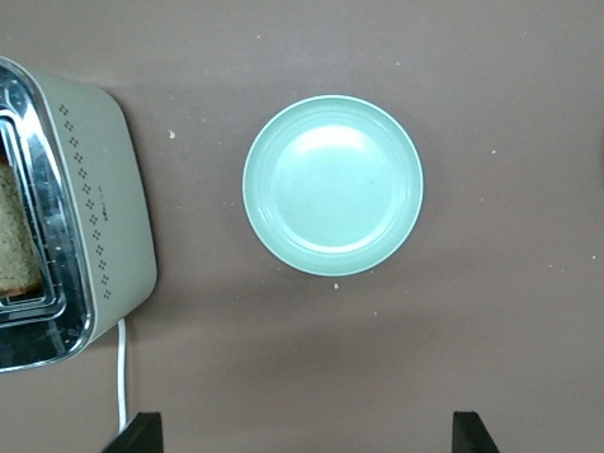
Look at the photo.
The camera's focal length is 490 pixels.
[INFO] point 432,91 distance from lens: 0.547m
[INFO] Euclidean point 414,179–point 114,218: 0.311m
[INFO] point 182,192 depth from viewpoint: 0.574m
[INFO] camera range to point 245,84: 0.555m
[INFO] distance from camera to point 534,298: 0.575m
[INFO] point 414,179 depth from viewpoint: 0.542m
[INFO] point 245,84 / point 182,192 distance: 0.141m
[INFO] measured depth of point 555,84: 0.540m
